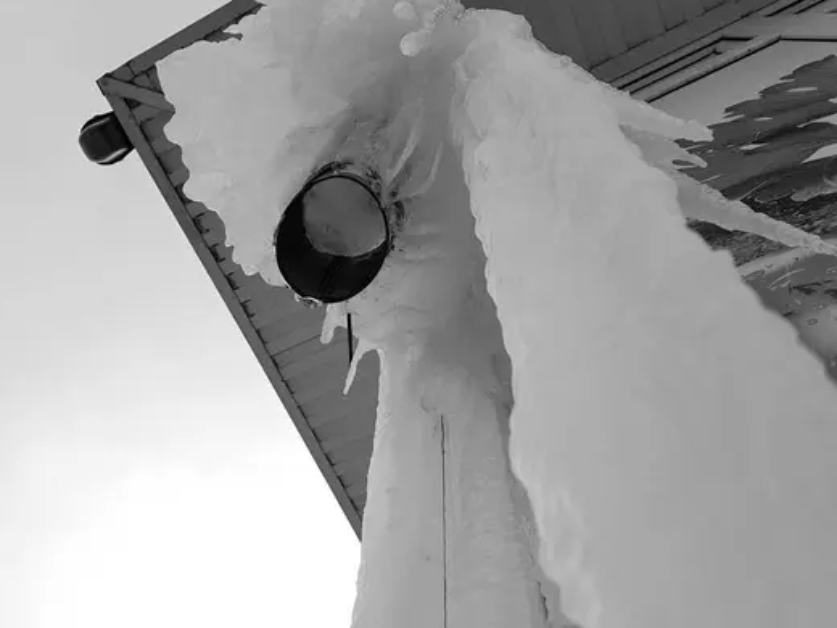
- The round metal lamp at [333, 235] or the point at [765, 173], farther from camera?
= point at [765, 173]
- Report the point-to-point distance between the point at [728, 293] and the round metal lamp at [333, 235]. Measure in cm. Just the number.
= 77
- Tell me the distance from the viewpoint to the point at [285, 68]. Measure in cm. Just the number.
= 210
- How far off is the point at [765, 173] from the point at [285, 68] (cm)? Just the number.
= 105
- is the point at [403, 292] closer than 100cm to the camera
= No.
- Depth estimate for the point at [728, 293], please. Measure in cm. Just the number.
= 152
